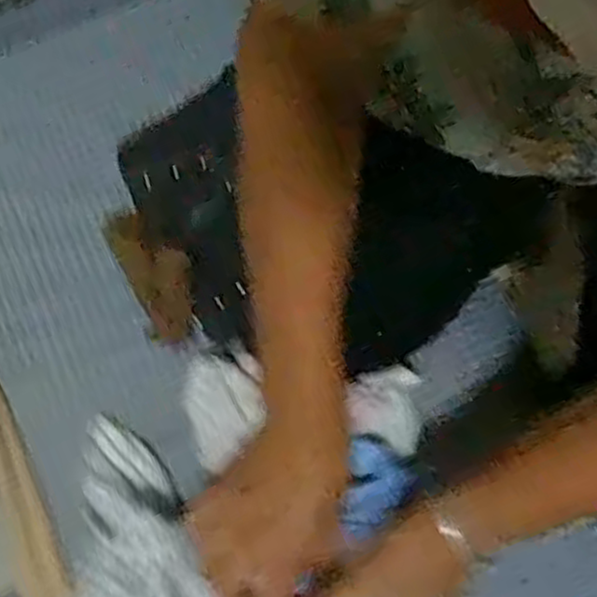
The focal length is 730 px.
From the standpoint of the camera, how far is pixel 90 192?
63.8cm

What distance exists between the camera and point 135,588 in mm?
523

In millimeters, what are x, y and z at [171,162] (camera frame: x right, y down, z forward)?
(-106, -112, 586)

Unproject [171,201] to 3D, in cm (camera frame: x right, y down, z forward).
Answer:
(-10.5, -7.9, 58.7)

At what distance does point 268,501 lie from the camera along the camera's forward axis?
470 millimetres

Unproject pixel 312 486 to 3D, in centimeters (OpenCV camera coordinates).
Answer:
(0.5, 10.9, 46.7)

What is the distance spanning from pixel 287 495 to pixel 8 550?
21.4 centimetres

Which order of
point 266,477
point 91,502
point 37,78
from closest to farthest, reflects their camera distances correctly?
1. point 266,477
2. point 91,502
3. point 37,78

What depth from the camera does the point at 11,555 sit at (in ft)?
1.714

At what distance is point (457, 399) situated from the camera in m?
0.622

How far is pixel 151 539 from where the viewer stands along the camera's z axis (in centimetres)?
51.5

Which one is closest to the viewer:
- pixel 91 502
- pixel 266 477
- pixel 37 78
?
pixel 266 477

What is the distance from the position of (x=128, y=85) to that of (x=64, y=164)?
0.309 ft

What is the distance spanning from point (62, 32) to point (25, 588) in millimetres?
443

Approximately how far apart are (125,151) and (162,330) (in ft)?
0.491

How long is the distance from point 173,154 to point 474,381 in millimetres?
299

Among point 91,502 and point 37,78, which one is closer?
point 91,502

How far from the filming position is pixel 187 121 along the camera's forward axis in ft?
1.937

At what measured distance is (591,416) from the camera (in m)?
0.441

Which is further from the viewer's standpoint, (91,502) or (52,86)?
(52,86)

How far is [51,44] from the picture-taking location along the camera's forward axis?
0.598 meters

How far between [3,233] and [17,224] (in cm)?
1.5
